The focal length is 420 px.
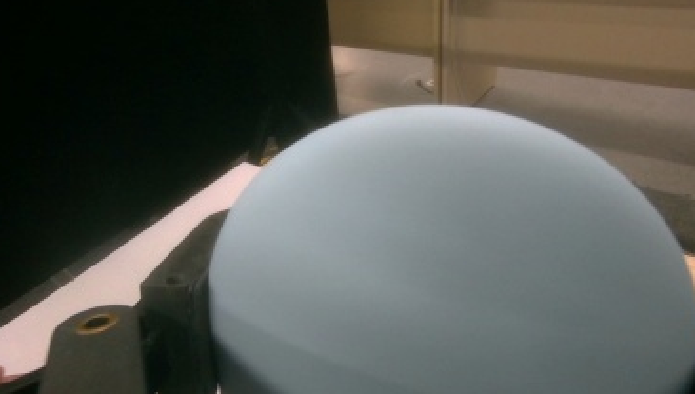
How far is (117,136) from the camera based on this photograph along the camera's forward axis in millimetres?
1120

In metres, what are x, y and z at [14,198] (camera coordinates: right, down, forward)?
(-0.750, 0.004, 0.932)

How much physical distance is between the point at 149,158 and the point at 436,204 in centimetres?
130.1

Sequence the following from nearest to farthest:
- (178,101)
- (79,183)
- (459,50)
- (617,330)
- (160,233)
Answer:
(617,330) < (160,233) < (79,183) < (178,101) < (459,50)

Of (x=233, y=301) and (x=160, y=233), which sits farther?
(x=160, y=233)

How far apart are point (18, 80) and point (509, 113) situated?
181.6 cm

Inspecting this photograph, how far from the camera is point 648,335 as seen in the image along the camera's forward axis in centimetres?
6.1

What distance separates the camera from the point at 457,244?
0.214 ft

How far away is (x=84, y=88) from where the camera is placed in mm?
1024

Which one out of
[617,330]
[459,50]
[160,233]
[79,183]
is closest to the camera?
[617,330]

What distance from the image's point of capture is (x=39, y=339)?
37.5 centimetres

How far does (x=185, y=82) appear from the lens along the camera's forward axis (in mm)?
1259

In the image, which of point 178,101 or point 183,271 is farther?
point 178,101

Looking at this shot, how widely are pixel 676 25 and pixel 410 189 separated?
1.566 m

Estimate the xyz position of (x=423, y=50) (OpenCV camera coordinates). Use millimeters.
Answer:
(314, -604, 1710)

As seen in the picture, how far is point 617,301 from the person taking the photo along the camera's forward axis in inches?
2.43

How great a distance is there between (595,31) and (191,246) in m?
1.599

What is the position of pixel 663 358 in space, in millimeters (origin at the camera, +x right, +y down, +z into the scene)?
(48, 24, 61)

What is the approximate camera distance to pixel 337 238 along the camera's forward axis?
0.069m

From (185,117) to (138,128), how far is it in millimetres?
161

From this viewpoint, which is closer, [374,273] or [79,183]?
[374,273]

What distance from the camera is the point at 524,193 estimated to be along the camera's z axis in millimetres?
68

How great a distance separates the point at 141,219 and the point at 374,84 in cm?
156.2
